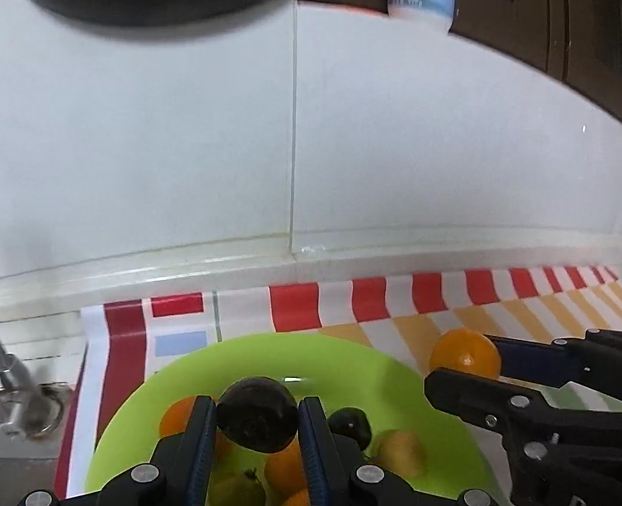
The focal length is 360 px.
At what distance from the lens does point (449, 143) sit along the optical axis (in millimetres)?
302

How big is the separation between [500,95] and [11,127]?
0.410 meters

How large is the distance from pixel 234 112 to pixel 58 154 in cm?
12.9

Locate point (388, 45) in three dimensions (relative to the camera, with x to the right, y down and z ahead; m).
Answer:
(0.065, -0.163, 0.243)

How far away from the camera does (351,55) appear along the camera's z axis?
240 millimetres

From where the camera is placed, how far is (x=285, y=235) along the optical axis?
296 millimetres

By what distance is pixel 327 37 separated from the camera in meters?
0.228

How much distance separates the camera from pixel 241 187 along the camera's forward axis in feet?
0.868

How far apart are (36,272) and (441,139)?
14.29 inches

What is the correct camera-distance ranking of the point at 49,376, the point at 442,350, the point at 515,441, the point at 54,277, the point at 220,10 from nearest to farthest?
1. the point at 515,441
2. the point at 442,350
3. the point at 220,10
4. the point at 49,376
5. the point at 54,277

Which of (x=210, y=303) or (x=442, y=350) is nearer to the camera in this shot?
(x=442, y=350)

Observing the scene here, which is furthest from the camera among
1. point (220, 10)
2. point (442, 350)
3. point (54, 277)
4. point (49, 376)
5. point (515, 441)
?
point (54, 277)

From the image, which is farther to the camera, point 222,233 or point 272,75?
point 222,233

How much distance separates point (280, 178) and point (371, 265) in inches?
4.42

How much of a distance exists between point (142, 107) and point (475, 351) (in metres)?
0.241

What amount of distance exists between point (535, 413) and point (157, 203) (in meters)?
0.258

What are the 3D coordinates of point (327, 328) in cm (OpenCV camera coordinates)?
(1.4, 6.1, 28.9)

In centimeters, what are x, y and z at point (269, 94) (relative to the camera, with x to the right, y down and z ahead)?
(-2.5, -11.3, 23.7)

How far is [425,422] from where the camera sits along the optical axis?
0.195 metres

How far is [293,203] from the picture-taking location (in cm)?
28.5

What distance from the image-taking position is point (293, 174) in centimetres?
27.2

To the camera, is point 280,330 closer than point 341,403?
No

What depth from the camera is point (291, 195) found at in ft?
0.922
